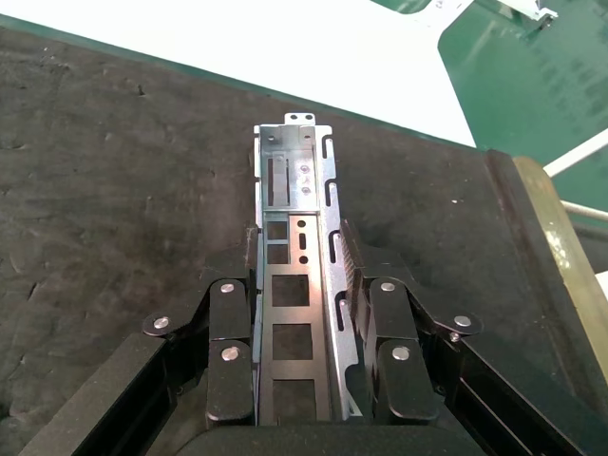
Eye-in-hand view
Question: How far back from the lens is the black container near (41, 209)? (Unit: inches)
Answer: 6.0

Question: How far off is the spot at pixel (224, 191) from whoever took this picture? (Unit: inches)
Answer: 7.7

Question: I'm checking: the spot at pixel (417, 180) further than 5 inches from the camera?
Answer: Yes.

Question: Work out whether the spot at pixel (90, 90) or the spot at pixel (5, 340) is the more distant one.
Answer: spot at pixel (90, 90)

